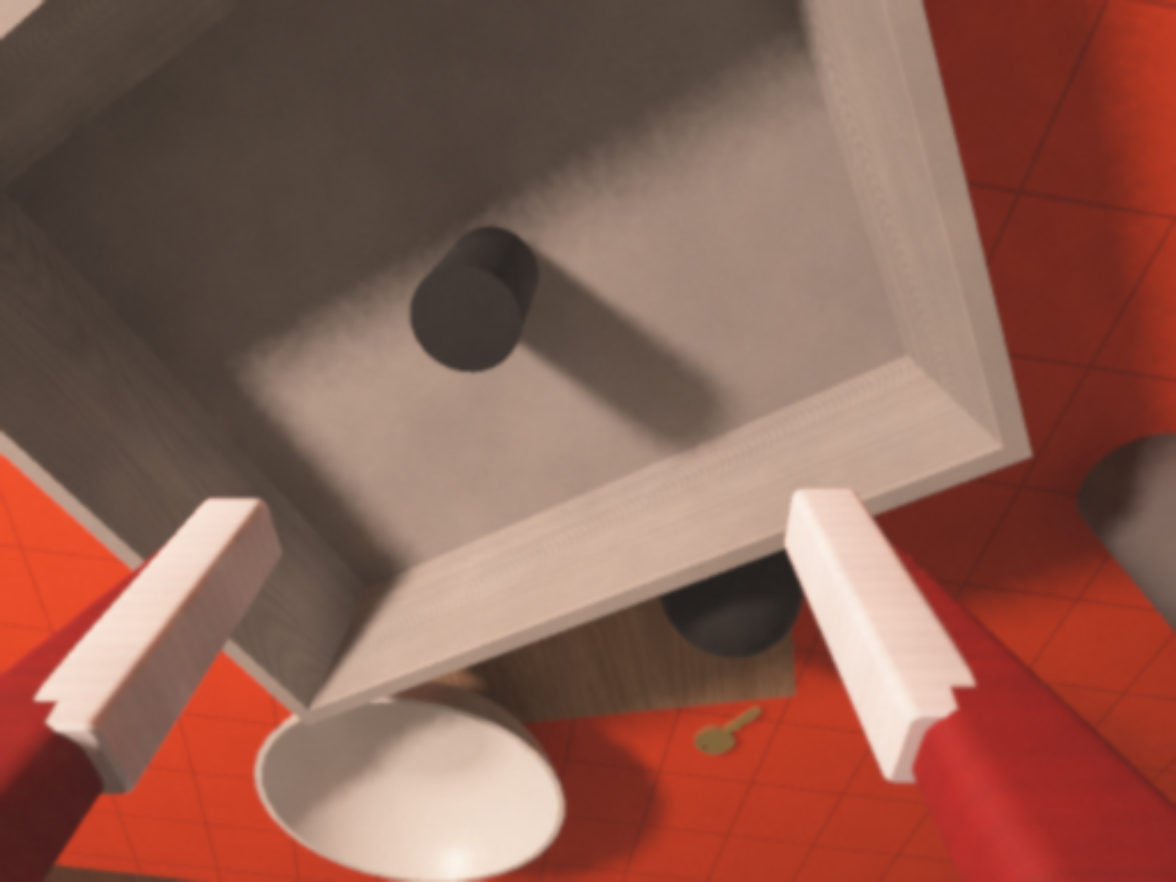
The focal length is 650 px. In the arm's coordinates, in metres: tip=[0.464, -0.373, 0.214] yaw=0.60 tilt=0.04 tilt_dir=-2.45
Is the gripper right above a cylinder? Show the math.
Cylinder: at (476, 299)
Going straight down, the gripper lands at: (575, 278)
Offset right in the picture ≈ -0.025 m
Offset up in the picture ≈ 0.008 m (as if seen from straight overhead; perspective puts the point's pixel below the landing spot)
Picture right, in the arm's axes = (cos(yaw), sin(yaw)) = (cos(0.60), sin(0.60)) = (0.825, 0.565)
Picture up, in the arm's axes = (-sin(yaw), cos(yaw)) = (-0.565, 0.825)
Move = offset right * picture right + offset up * picture up = -0.025 * (0.825, 0.565) + 0.008 * (-0.565, 0.825) = (-0.025, -0.008) m
Goal = tip + move = (0.464, -0.373) + (-0.025, -0.008) = (0.439, -0.381) m
Length of the move = sqrt((-0.025)^2 + (-0.008)^2) = 0.026 m
Lined up (within 0.02 m)? 0.026 >= 0.02, so no
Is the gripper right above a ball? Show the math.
Ball: at (738, 607)
Going straight down, the gripper lands at: (575, 278)
Offset right in the picture ≈ 0.058 m
Offset up in the picture ≈ -0.104 m
Picture right, in the arm's axes = (cos(yaw), sin(yaw)) = (cos(0.60), sin(0.60)) = (0.825, 0.565)
Picture up, in the arm's axes = (-sin(yaw), cos(yaw)) = (-0.565, 0.825)
Move = offset right * picture right + offset up * picture up = 0.058 * (0.825, 0.565) + (-0.104) * (-0.565, 0.825) = (0.107, -0.053) m
Goal = tip + move = (0.464, -0.373) + (0.107, -0.053) = (0.571, -0.426) m
Length of the move = sqrt(0.107^2 + (-0.053)^2) = 0.119 m
Lined up (within 0.02 m)? 0.119 >= 0.02, so no
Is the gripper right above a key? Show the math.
Key: at (722, 733)
Going straight down, the gripper lands at: (575, 278)
Offset right in the picture ≈ 0.072 m
Offset up in the picture ≈ -0.244 m
Picture right, in the arm's axes = (cos(yaw), sin(yaw)) = (cos(0.60), sin(0.60)) = (0.825, 0.565)
Picture up, in the arm's axes = (-sin(yaw), cos(yaw)) = (-0.565, 0.825)
Move = offset right * picture right + offset up * picture up = 0.072 * (0.825, 0.565) + (-0.244) * (-0.565, 0.825) = (0.197, -0.161) m
Goal = tip + move = (0.464, -0.373) + (0.197, -0.161) = (0.661, -0.534) m
Length of the move = sqrt(0.197^2 + (-0.161)^2) = 0.254 m
Lined up (within 0.02 m)? 0.254 >= 0.02, so no
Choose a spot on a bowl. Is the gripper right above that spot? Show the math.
Bowl: at (414, 786)
Going straight down, the gripper lands at: (575, 278)
Offset right in the picture ≈ -0.099 m
Offset up in the picture ≈ -0.291 m
Picture right, in the arm's axes = (cos(yaw), sin(yaw)) = (cos(0.60), sin(0.60)) = (0.825, 0.565)
Picture up, in the arm's axes = (-sin(yaw), cos(yaw)) = (-0.565, 0.825)
Move = offset right * picture right + offset up * picture up = -0.099 * (0.825, 0.565) + (-0.291) * (-0.565, 0.825) = (0.083, -0.296) m
Goal = tip + move = (0.464, -0.373) + (0.083, -0.296) = (0.547, -0.669) m
Length of the move = sqrt(0.083^2 + (-0.296)^2) = 0.307 m
Lined up (within 0.02 m)? 0.307 >= 0.02, so no
